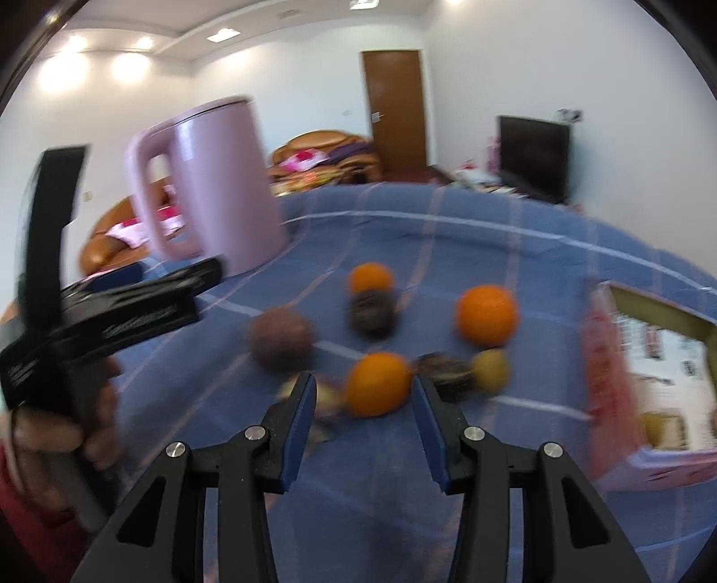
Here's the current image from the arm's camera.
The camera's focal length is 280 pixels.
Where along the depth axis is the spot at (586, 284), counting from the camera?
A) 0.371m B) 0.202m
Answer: B
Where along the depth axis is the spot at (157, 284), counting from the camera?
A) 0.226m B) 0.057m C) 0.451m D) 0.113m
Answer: D
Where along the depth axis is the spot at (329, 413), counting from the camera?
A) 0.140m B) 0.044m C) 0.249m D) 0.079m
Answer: A
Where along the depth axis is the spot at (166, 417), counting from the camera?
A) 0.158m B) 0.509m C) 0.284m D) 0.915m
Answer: A
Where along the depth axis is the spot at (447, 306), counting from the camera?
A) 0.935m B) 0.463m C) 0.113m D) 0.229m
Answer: D
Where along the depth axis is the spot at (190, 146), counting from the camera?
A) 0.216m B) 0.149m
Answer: A
